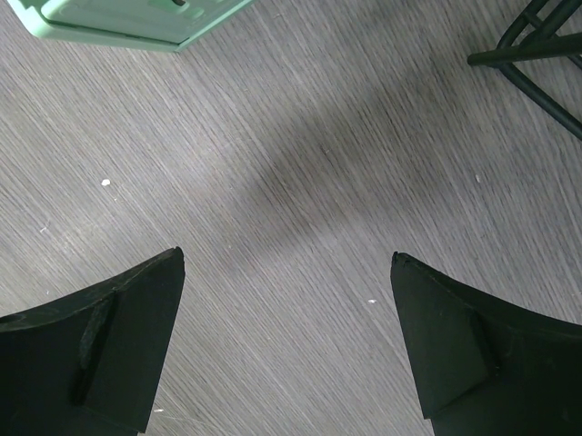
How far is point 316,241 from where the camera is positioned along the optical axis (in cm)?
20.5

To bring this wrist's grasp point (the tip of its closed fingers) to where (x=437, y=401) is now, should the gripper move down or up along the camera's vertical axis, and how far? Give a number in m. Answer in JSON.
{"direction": "down", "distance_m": 0.035}

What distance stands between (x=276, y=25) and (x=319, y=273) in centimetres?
13.4

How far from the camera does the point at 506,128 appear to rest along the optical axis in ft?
0.555

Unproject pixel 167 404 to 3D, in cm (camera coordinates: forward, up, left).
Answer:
(27.5, -14.6, 9.7)

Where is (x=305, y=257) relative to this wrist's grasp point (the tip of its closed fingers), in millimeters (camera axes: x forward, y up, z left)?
(61, -6, -10)

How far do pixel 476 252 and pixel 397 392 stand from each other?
0.373 ft

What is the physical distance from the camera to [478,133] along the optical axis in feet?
0.563

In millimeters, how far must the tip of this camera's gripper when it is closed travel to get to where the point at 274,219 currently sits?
57

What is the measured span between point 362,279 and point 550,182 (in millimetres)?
108

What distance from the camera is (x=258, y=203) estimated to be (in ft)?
0.660

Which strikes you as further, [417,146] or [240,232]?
[240,232]

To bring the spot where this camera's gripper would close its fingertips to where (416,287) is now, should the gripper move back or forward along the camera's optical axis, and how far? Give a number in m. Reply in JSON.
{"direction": "back", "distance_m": 0.030}

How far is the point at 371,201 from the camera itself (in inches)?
7.55

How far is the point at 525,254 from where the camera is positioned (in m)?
0.191

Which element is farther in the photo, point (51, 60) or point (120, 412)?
point (51, 60)

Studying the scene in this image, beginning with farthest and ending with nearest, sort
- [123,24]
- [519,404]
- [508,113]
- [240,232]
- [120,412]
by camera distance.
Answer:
1. [240,232]
2. [508,113]
3. [123,24]
4. [120,412]
5. [519,404]

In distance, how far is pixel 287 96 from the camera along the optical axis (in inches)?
6.98

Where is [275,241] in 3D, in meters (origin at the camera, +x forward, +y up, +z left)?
(0.208, -0.014, 0.010)

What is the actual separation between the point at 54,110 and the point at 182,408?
227mm

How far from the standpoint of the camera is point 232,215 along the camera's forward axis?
0.676 ft

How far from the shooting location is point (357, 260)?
0.676 ft

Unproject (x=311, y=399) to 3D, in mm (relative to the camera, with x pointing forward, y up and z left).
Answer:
(252, -129, -14)

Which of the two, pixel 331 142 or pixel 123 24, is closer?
pixel 123 24

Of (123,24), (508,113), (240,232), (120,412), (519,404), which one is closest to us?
(519,404)

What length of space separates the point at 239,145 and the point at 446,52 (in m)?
0.109

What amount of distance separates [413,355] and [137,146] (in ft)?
0.565
